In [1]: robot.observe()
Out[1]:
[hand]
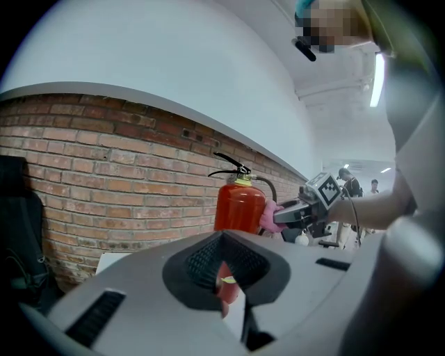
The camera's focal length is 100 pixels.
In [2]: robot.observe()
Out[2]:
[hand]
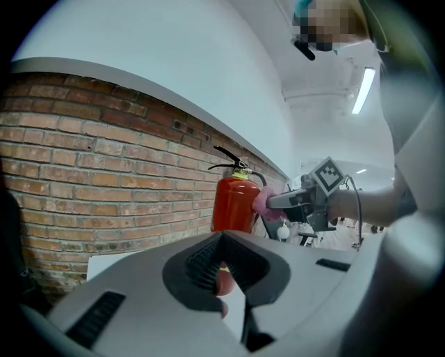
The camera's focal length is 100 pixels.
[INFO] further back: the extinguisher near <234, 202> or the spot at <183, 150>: The spot at <183, 150>
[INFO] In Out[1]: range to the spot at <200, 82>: 36.1cm
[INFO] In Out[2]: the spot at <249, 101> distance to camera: 63.1cm
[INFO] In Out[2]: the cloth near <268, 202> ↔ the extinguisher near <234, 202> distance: 8.6cm
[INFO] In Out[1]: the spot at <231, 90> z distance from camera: 46.3cm
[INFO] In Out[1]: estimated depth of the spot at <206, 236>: 9.5cm
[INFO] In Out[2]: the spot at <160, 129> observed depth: 40.7cm
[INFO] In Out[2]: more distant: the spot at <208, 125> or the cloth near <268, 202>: The spot at <208, 125>
